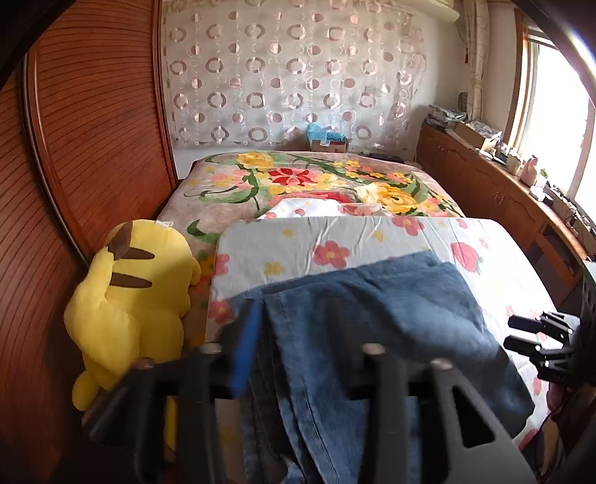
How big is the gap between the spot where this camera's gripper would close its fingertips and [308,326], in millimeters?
67

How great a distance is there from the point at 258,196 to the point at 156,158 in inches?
19.73

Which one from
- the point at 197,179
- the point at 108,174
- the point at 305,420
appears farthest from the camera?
the point at 197,179

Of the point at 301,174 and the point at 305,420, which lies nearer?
the point at 305,420

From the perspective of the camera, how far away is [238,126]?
1.695m

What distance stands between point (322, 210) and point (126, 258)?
57.7cm

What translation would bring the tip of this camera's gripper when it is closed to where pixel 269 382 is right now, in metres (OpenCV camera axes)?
(-0.019, 0.073, 0.036)

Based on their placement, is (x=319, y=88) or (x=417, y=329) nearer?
(x=417, y=329)

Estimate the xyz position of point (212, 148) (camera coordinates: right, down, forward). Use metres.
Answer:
(-0.696, -0.897, 1.802)

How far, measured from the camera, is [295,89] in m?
1.530

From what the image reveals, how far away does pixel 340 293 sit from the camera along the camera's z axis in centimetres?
21.4

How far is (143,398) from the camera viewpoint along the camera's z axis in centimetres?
4.7

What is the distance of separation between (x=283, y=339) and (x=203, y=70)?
200.0 cm

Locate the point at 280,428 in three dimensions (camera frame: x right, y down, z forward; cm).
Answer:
(-0.9, 14.4, 14.5)

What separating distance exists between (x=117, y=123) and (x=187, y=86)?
1.290 m

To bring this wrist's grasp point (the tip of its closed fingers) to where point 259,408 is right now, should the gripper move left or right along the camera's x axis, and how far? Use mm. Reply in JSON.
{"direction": "left", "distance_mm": 27}

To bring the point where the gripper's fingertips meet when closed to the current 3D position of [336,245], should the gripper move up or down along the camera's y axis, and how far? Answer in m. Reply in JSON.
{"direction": "up", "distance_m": 0.042}

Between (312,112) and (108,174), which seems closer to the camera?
(108,174)

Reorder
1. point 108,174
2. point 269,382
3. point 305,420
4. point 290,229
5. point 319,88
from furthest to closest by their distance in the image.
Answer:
point 319,88 → point 108,174 → point 290,229 → point 269,382 → point 305,420

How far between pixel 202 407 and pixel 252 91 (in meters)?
1.979

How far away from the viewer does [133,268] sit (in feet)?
1.209

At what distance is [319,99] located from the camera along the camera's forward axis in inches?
63.38

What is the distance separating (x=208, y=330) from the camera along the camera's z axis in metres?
0.230

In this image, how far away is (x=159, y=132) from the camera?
821 millimetres

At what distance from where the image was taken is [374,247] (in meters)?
0.336

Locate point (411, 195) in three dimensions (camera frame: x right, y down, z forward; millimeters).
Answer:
(604, -278, 1036)

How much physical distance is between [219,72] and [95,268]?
1790 millimetres
